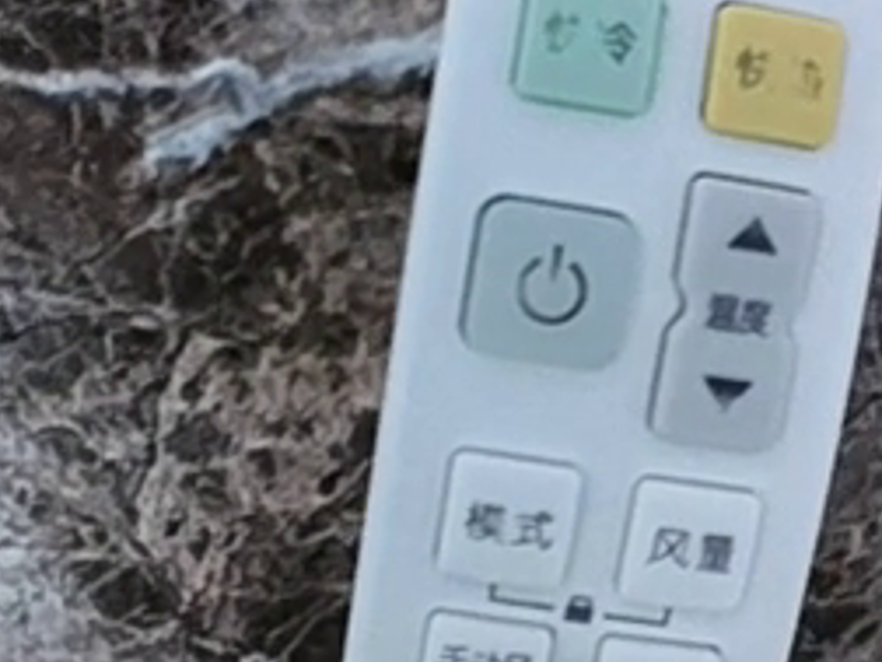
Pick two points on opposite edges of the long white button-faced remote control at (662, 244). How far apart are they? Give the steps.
True size ≈ 3.4 cm
Endpoints: (419, 205), (865, 278)
Size in the image = √((865 - 419)² + (278 - 205)²) = 452 px
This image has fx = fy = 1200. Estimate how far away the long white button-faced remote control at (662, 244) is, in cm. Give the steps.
Depth = focal length · true size / size in the image = 1200 · 3.4 / 452 = 9.0 cm
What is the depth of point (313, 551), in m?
0.109
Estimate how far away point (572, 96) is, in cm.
8.7
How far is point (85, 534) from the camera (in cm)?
11.0
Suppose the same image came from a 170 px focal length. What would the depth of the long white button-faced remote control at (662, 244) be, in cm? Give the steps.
Depth = focal length · true size / size in the image = 170 · 3.4 / 452 = 1.3 cm
